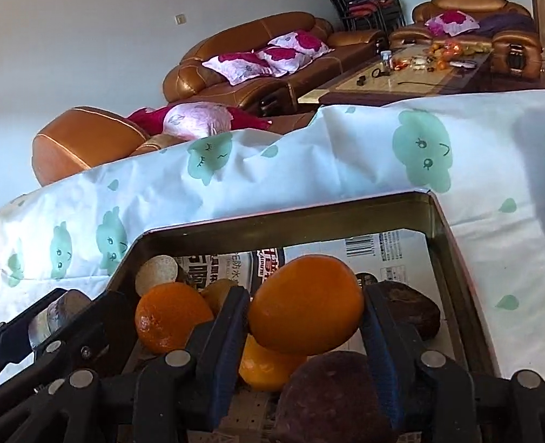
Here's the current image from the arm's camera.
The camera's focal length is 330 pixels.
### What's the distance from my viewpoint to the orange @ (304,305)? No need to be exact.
Approximately 100 millimeters

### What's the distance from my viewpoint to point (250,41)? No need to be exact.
Approximately 2623 millimeters

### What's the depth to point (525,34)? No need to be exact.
Approximately 1951 millimeters

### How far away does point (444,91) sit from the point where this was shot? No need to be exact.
Approximately 1235 millimeters

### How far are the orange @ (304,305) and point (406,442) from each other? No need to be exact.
Approximately 84 millimeters

